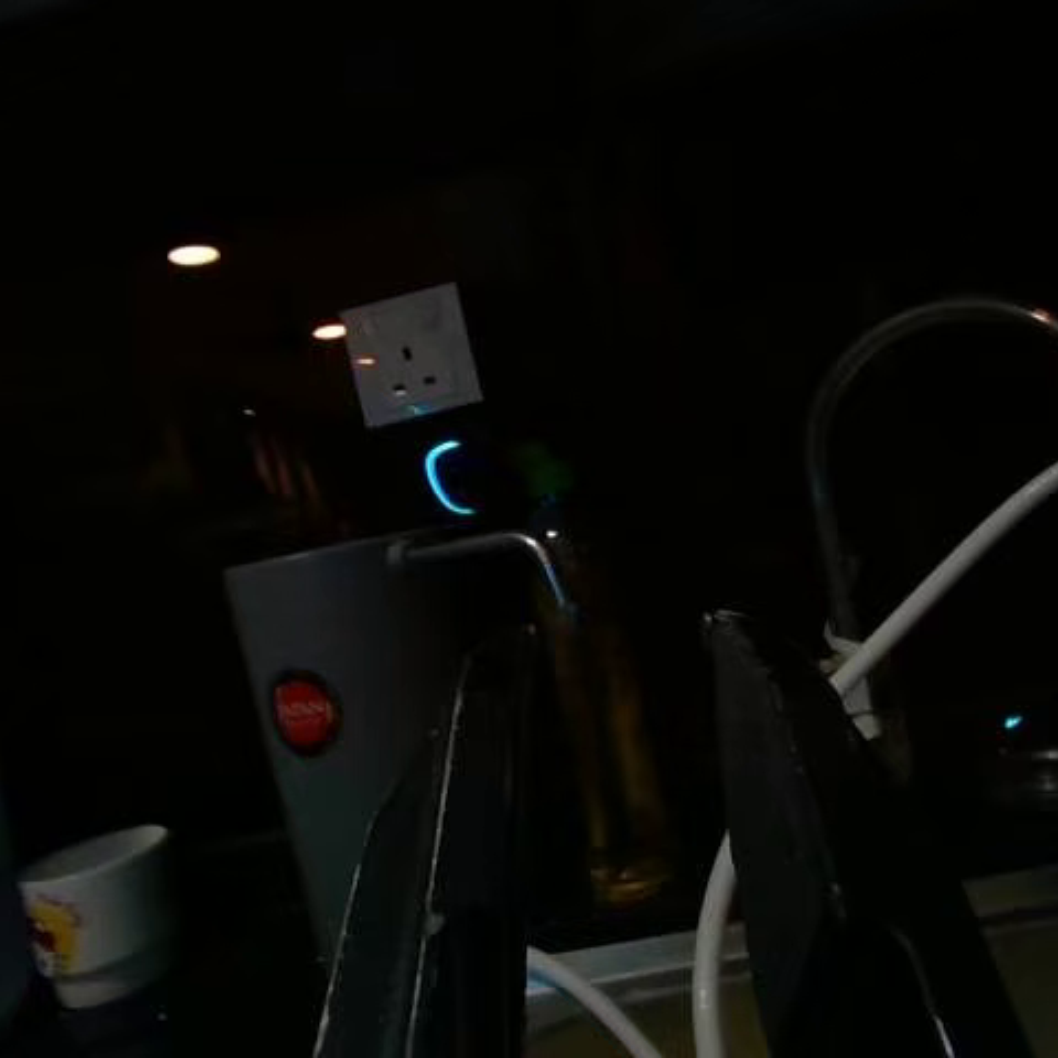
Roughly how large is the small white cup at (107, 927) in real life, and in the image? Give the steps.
True size ≈ 10.1 cm
Endpoints: (89, 841), (122, 997)
Size in the image = √((122 - 89)² + (997 - 841)²) = 159 px
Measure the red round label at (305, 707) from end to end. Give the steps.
True size ≈ 4.1 cm
Endpoints: (305, 677), (305, 752)
Size in the image = 752 - 677 = 75 px
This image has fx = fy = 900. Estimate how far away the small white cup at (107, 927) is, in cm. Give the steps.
Depth = focal length · true size / size in the image = 900 · 10.1 / 159 = 57.2 cm
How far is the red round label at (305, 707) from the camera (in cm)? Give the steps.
Depth = focal length · true size / size in the image = 900 · 4.1 / 75 = 49.2 cm
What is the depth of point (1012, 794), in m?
0.53
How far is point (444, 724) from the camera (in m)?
0.08
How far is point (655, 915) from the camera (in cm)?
51.0
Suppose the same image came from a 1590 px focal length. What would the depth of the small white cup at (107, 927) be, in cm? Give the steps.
Depth = focal length · true size / size in the image = 1590 · 10.1 / 159 = 101.0 cm
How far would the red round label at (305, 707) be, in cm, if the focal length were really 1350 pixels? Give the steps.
Depth = focal length · true size / size in the image = 1350 · 4.1 / 75 = 73.8 cm
